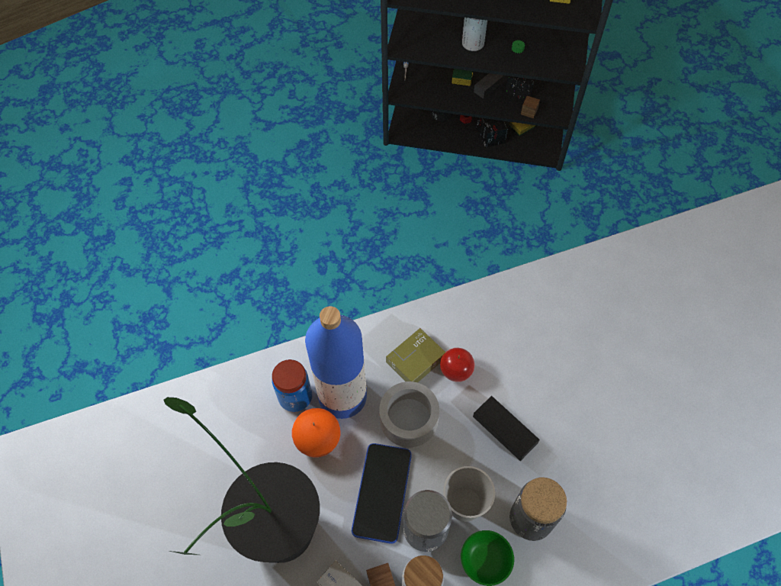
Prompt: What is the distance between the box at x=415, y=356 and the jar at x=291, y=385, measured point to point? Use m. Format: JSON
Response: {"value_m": 0.24}

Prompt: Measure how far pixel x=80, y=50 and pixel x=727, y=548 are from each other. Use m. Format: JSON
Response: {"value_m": 2.65}

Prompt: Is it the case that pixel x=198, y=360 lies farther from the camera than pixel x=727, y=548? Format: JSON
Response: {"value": true}

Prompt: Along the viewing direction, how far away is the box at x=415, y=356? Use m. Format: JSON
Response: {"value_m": 1.37}

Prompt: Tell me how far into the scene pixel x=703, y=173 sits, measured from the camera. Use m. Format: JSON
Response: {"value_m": 2.50}

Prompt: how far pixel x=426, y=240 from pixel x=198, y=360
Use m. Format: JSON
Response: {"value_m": 0.78}

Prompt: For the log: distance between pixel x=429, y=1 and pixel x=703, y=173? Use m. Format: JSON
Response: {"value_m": 1.10}

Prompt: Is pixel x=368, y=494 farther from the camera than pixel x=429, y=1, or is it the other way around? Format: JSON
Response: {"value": "pixel x=429, y=1"}

